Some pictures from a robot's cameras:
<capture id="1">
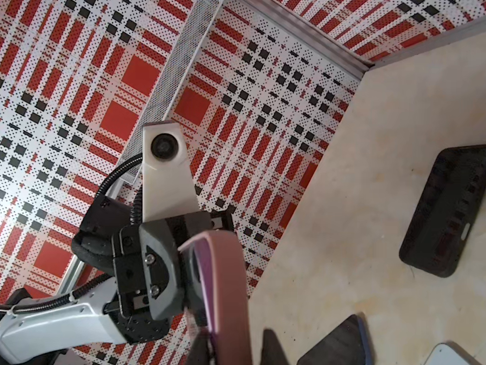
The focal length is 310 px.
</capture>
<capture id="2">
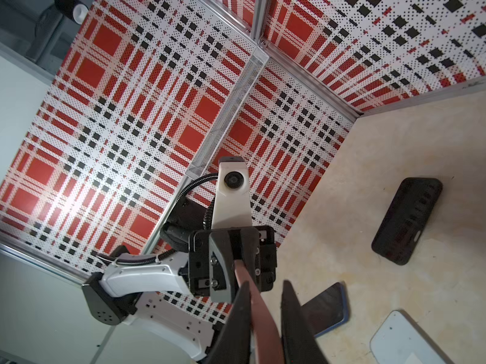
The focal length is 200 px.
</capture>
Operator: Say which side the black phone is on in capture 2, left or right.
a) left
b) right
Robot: b
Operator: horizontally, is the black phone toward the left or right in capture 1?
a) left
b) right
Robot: b
